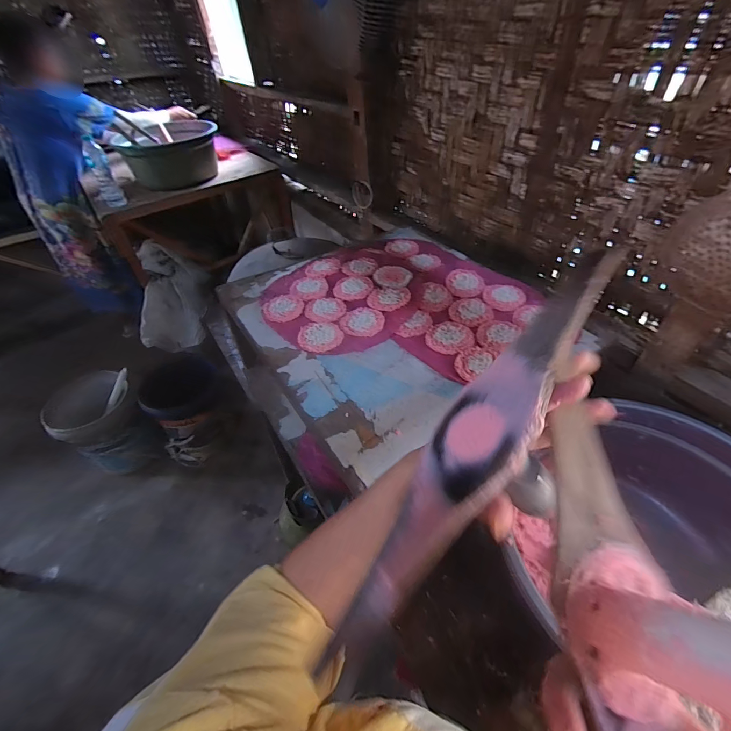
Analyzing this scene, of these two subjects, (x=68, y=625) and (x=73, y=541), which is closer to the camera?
(x=68, y=625)

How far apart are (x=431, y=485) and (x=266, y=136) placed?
7.080 ft

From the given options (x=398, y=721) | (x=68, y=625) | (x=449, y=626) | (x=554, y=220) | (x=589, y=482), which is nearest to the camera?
(x=589, y=482)

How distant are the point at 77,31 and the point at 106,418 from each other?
1.901m

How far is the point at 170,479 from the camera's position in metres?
1.558

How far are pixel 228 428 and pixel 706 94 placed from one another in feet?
5.642

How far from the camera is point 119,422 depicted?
4.697 ft

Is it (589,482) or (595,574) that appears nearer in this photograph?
(595,574)

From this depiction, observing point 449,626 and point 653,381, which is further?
point 653,381

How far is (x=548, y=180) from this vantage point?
789 millimetres

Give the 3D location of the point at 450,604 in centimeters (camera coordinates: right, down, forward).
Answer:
(13.0, 36.6, 54.7)

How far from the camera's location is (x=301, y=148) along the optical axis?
1599 millimetres

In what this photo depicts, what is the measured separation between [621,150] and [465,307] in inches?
15.36

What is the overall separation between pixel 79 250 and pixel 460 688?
2149 mm

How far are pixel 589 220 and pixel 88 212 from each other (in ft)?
6.333

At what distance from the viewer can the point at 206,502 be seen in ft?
4.579

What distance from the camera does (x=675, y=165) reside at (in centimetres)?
60.0

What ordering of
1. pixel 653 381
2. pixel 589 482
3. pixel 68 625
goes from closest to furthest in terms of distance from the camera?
pixel 589 482 < pixel 653 381 < pixel 68 625

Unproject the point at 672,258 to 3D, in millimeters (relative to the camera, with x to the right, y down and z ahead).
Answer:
(447, -155, 522)

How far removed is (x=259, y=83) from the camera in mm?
1564

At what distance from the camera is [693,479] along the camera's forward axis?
23.14 inches

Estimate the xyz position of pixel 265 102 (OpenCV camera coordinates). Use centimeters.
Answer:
(-46.2, -121.8, 166.2)

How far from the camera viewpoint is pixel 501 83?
77.4cm
